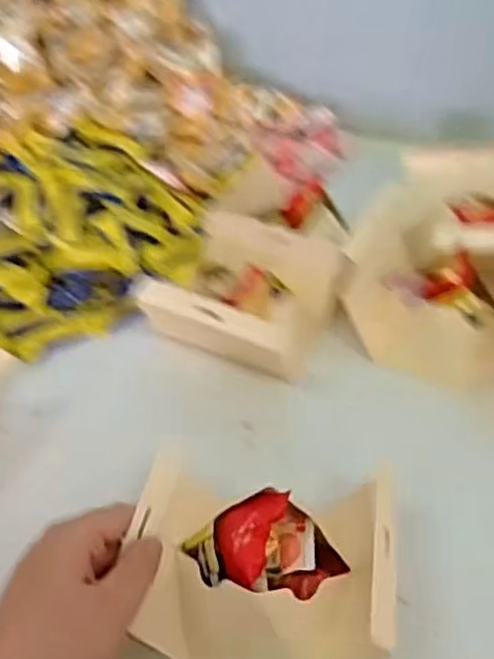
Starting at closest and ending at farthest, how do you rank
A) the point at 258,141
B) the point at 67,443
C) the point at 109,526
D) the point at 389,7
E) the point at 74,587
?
the point at 74,587, the point at 109,526, the point at 67,443, the point at 258,141, the point at 389,7

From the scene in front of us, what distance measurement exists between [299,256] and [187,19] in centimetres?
37.3

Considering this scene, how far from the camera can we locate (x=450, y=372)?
0.595m

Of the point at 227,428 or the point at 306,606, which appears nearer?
the point at 306,606

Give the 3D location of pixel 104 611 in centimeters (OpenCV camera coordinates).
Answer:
(-7.4, 14.5, 36.0)

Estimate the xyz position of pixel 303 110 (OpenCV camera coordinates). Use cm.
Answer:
(6.3, -24.8, 85.6)

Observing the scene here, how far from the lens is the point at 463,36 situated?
44.47 inches

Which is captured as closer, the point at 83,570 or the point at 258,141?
the point at 83,570

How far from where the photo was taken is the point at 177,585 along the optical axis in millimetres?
438

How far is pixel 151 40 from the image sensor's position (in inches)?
31.60

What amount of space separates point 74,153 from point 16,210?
0.310ft

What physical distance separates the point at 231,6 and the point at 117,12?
54.4cm

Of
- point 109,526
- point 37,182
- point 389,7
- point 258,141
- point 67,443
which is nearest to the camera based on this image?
point 109,526

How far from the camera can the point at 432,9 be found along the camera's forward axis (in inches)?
45.33

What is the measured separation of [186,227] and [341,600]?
0.422 metres

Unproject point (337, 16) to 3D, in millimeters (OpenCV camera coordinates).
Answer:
(144, -505, 1236)

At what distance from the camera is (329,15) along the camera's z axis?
124.3cm

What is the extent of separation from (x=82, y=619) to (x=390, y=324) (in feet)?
1.173

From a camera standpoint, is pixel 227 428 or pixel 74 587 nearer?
pixel 74 587

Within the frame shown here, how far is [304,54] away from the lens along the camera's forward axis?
1285 millimetres

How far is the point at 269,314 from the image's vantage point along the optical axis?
583 millimetres

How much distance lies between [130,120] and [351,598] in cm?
53.9

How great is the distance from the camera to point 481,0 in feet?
3.598
